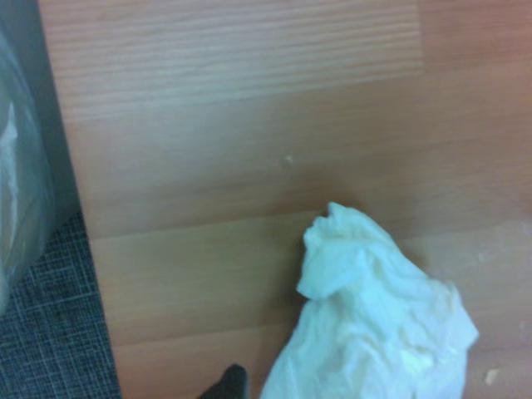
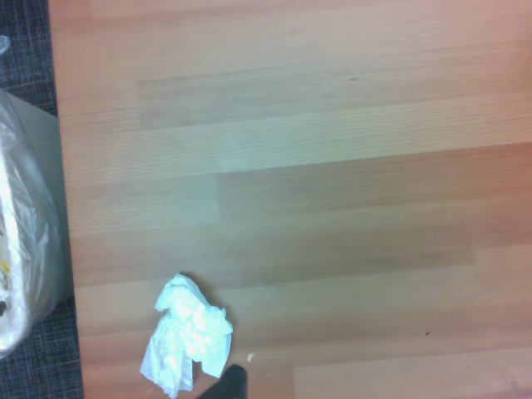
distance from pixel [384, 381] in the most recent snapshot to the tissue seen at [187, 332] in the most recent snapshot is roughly 7.2 inches
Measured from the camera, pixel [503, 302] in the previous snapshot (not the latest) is 8.9 inches away.
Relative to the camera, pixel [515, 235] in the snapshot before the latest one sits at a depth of 8.7 inches.
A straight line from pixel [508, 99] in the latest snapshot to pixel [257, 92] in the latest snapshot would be 9.1 inches long.
